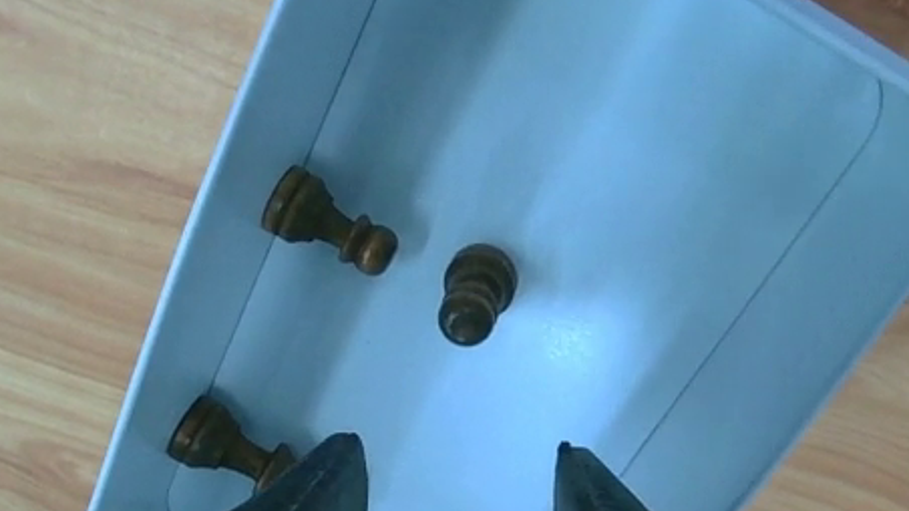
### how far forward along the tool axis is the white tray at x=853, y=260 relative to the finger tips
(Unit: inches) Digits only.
1.1

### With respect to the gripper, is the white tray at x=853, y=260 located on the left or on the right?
right

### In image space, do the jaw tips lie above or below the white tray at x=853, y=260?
below

